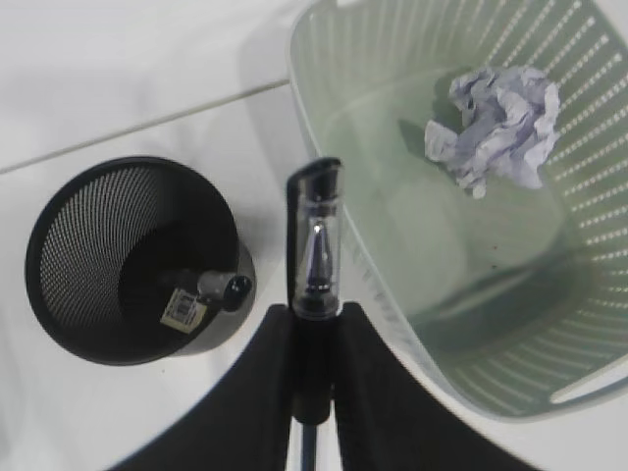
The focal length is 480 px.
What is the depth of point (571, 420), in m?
0.28
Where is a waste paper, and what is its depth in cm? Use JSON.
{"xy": [500, 122], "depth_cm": 25.8}
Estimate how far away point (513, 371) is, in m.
0.24
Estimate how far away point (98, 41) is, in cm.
32.5
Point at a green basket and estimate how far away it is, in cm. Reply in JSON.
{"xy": [589, 325], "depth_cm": 26.2}
